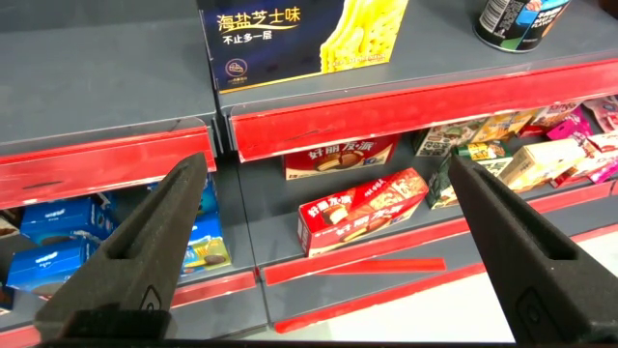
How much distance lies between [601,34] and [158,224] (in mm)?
490

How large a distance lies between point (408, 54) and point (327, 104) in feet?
0.349

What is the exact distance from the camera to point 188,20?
34.4cm

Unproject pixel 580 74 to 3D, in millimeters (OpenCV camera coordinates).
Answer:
(304, -109, 342)

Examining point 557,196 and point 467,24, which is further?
point 557,196

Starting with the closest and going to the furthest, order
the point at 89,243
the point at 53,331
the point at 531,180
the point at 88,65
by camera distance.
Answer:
the point at 53,331 < the point at 88,65 < the point at 89,243 < the point at 531,180

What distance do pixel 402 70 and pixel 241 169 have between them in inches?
18.80

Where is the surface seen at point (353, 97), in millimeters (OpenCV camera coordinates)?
(45, -70, 289)

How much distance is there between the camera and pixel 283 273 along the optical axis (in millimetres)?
619

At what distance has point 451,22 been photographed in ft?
1.146

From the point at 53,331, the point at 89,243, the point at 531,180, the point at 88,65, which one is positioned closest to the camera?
the point at 53,331

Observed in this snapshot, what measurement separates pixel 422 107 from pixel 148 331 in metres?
0.304

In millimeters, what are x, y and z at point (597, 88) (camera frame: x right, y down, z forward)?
(337, -98, 358)

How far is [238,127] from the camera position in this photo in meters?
0.273

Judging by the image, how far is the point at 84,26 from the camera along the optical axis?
322mm

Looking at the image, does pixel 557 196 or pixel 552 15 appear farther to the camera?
pixel 557 196

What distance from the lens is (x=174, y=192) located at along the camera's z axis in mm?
95

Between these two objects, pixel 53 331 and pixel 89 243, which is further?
pixel 89 243

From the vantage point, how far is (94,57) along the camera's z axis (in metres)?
0.298

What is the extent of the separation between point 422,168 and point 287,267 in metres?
0.379

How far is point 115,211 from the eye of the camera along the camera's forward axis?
2.004 feet

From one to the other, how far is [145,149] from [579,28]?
481 millimetres

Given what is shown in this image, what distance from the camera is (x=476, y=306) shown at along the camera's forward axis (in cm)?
105.4
